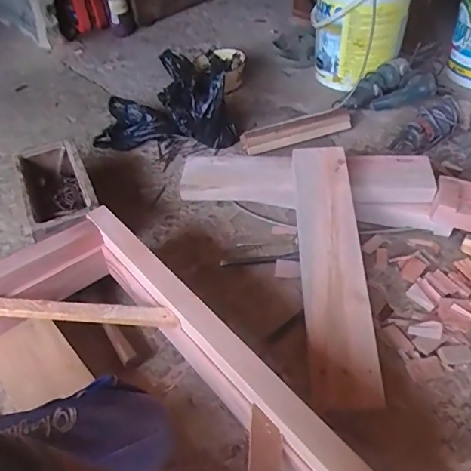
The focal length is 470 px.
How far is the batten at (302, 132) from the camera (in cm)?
132.3
